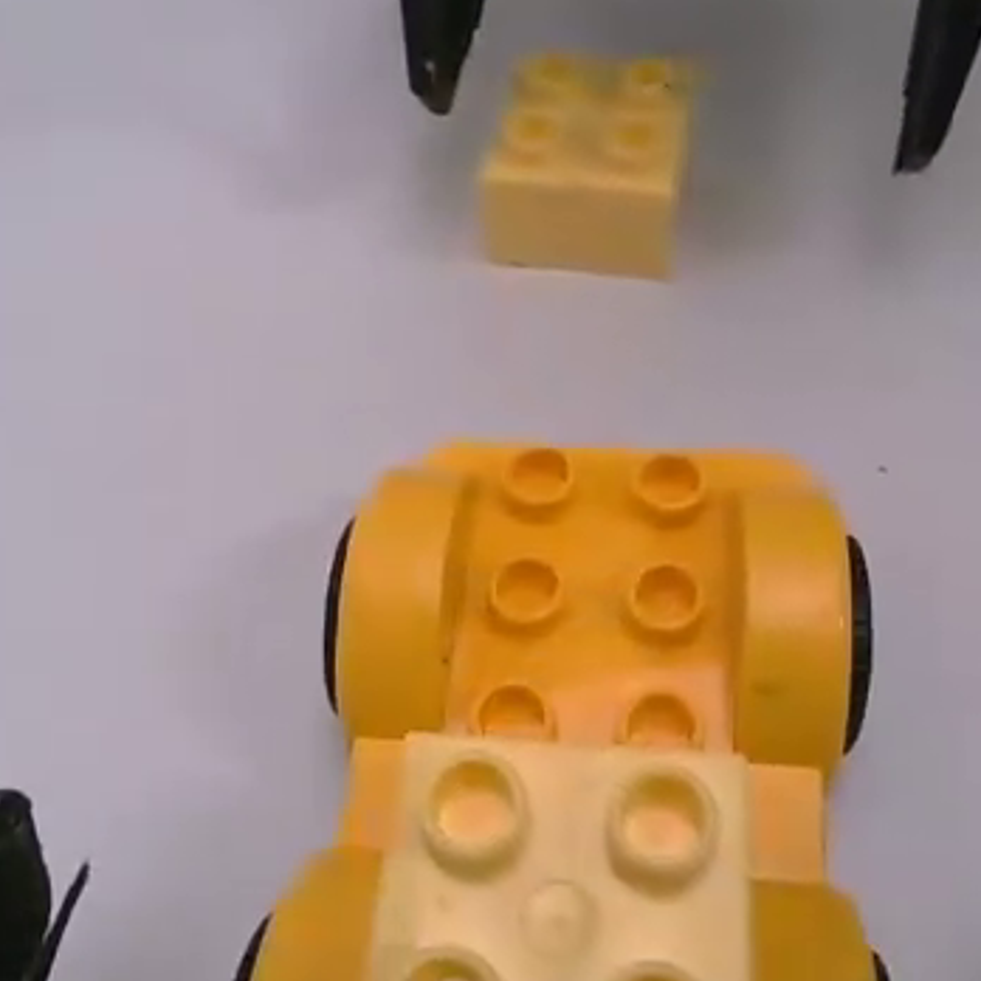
Relative to the loose-standing yellow block @ (582, 179), is the pale yellow block @ (562, 962) farther from or closer to the camera?
Answer: closer
Against the pale yellow block @ (562, 962), is the loose-standing yellow block @ (582, 179) down or up in the picture?
Answer: up
